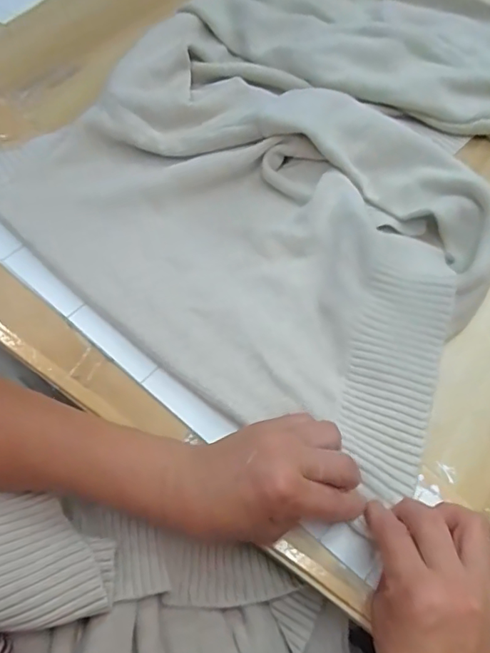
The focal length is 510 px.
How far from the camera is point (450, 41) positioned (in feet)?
1.886

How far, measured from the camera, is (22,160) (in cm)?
52.3

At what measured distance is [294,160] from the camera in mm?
510

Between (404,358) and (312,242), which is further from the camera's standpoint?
(312,242)

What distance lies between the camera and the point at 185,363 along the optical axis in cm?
40.6

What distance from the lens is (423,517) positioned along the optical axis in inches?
12.12

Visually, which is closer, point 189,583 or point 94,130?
point 189,583

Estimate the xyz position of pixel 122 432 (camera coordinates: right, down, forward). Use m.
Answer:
(-0.082, 0.072, 0.349)

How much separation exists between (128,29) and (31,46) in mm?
123

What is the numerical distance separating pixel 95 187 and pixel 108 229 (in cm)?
5.4

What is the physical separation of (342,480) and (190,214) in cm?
29.2

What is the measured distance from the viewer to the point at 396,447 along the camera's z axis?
0.379m

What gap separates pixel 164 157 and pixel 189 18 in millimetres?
208

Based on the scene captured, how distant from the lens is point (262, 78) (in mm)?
563

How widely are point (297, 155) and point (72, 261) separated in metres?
0.234

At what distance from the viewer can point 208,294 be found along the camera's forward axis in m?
0.453

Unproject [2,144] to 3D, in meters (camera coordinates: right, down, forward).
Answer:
(-0.253, -0.190, 0.546)

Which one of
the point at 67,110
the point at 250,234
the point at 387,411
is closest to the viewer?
the point at 387,411

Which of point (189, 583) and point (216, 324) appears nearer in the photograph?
point (189, 583)

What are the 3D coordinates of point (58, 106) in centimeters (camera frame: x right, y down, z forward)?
(-21.8, -25.8, 61.1)

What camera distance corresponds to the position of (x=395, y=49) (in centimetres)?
55.6

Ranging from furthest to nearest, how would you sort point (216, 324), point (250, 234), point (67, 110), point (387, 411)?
point (67, 110) > point (250, 234) > point (216, 324) > point (387, 411)

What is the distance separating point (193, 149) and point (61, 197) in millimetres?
138
